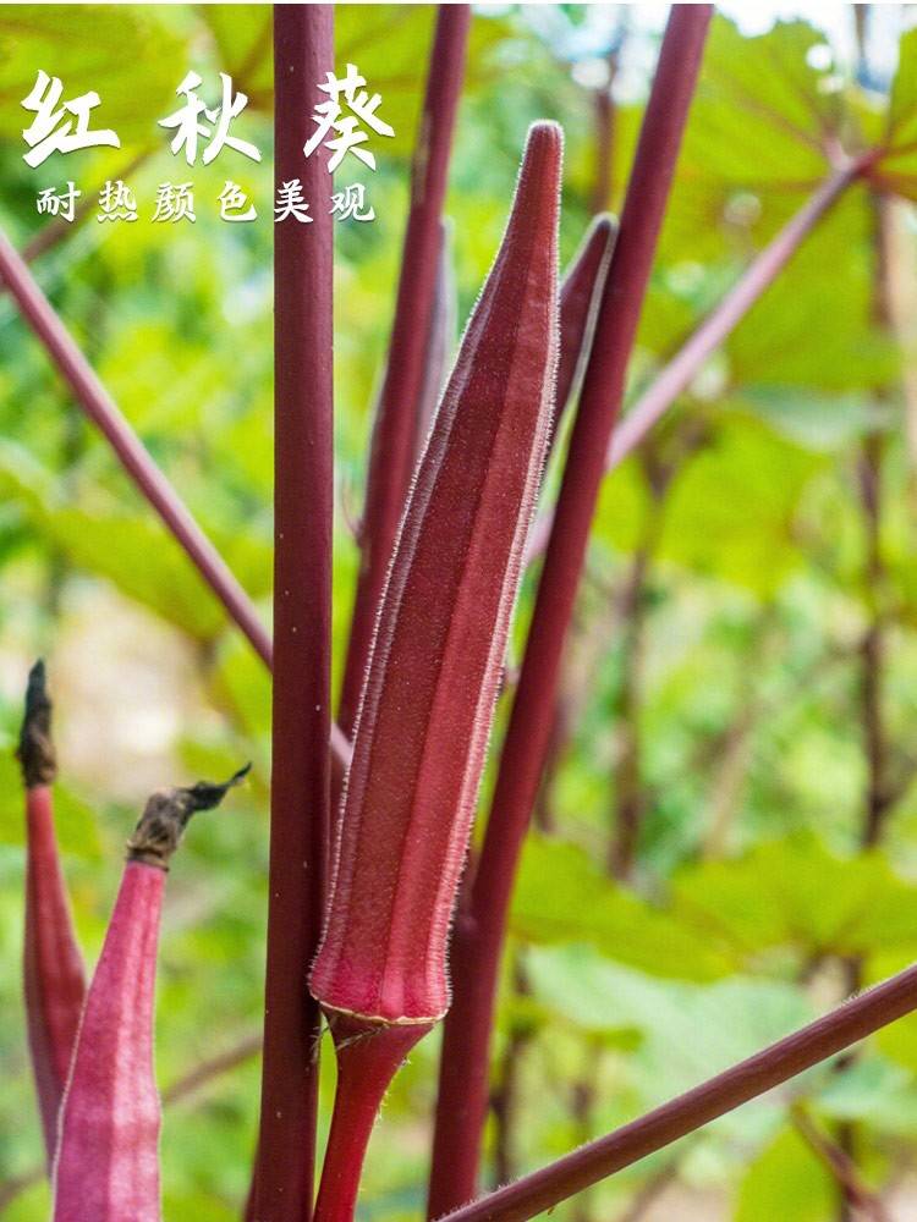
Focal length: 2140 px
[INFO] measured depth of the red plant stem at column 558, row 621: 332 millimetres
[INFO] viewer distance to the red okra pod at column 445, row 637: 292 millimetres
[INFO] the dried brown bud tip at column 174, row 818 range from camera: 301 millimetres
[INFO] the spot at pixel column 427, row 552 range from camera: 291 millimetres
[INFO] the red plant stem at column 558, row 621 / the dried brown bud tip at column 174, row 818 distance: 69 millimetres
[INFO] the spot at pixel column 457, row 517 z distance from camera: 291 millimetres
